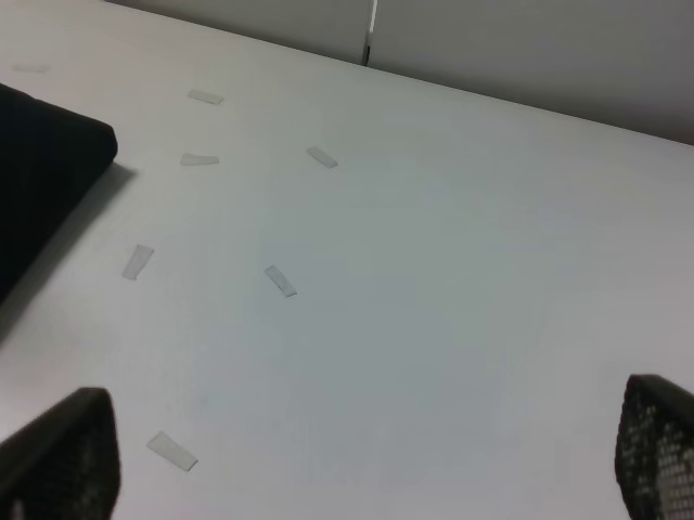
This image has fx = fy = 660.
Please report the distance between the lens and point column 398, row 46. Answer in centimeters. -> Around 67.8 centimeters
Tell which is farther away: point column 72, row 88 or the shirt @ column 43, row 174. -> Point column 72, row 88
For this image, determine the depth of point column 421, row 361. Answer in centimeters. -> Around 43.3 centimeters
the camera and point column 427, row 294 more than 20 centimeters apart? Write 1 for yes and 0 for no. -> 1
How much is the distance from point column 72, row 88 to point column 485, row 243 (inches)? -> Around 15.1 inches
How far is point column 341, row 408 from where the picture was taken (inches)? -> Around 15.7 inches
